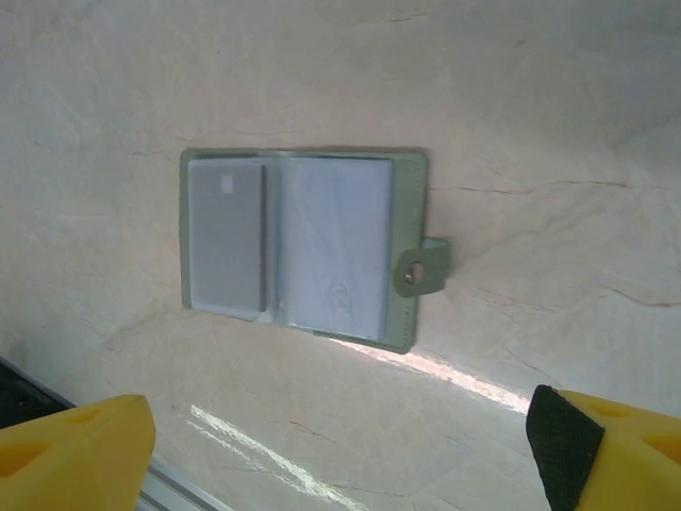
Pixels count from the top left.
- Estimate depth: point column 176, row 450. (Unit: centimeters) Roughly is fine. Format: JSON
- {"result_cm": 32}
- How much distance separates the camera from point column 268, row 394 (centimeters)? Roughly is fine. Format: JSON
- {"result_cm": 27}
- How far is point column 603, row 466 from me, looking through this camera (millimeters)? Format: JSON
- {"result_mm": 69}
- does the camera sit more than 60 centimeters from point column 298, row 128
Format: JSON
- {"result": false}
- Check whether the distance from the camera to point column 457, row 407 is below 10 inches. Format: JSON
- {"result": true}
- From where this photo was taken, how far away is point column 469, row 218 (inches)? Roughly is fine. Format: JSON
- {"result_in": 8}
